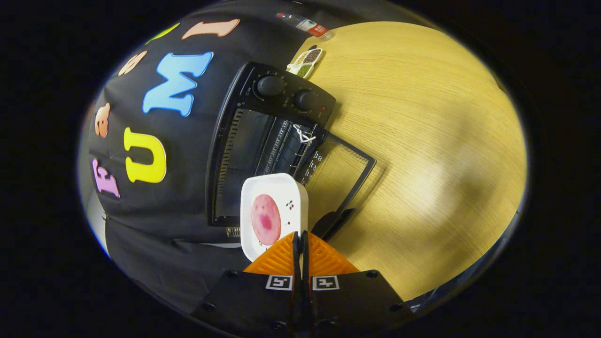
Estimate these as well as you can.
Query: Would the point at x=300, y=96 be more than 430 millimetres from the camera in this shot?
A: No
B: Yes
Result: A
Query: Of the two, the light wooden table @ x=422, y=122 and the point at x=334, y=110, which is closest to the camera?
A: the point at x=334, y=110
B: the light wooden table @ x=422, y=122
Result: B
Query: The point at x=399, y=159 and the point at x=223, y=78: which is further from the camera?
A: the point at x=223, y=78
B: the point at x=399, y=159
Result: A
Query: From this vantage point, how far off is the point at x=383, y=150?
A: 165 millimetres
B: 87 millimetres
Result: A
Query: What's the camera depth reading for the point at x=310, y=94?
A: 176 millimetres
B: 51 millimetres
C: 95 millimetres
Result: A
